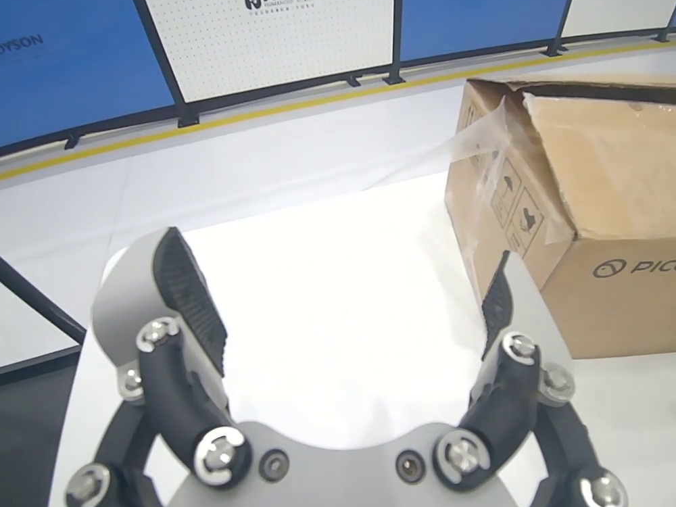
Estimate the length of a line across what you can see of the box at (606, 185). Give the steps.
Actual size: about 23.9 cm
Edge pixels: (606, 76), (606, 355)
Size in the image = 355 - 76 = 279 px
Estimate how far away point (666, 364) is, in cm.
27.3
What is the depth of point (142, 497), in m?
0.068
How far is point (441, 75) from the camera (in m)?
2.489
